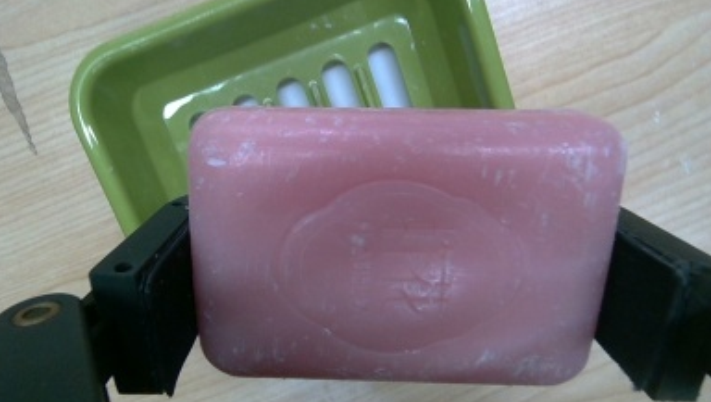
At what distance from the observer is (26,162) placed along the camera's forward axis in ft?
0.519

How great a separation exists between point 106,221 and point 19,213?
37mm

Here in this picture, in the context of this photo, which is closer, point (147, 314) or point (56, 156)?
point (147, 314)

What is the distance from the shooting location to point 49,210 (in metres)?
0.162

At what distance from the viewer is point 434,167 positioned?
6.3 cm

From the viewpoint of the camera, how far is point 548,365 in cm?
7.3

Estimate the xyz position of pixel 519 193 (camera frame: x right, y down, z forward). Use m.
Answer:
(0.026, -0.001, 0.064)

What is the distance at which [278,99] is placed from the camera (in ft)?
0.472

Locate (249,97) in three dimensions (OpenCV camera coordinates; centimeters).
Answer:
(-3.8, -3.7, 14.3)

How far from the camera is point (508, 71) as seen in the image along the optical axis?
156 mm

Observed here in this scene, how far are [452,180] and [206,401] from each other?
16.9 cm

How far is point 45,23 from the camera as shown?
5.89 inches

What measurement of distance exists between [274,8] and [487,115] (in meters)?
0.083

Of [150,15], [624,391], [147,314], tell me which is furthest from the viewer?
[624,391]

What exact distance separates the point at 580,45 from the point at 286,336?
15.3 cm

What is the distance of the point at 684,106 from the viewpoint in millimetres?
158

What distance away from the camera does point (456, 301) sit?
6.9 centimetres

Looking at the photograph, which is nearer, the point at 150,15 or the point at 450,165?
the point at 450,165

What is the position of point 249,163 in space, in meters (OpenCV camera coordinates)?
(-0.017, -0.006, 0.063)

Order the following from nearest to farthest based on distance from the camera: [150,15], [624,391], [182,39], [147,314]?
1. [147,314]
2. [182,39]
3. [150,15]
4. [624,391]

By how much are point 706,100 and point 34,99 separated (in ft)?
0.861

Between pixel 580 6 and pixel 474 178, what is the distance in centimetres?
13.0

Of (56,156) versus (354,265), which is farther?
(56,156)
